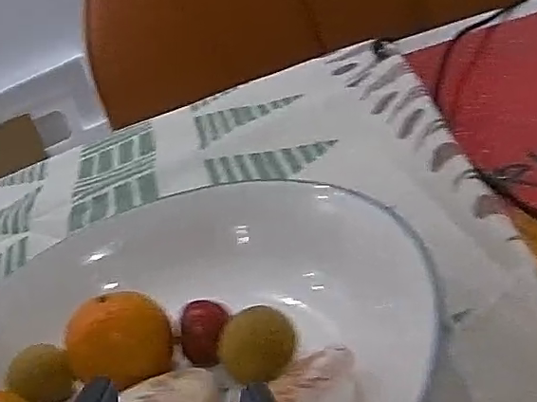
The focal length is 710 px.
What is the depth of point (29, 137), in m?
1.746
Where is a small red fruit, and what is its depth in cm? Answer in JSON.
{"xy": [204, 320], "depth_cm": 25.3}
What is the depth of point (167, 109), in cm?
68.6
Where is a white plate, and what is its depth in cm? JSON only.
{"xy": [325, 256], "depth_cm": 25.6}
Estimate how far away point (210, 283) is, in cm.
29.1
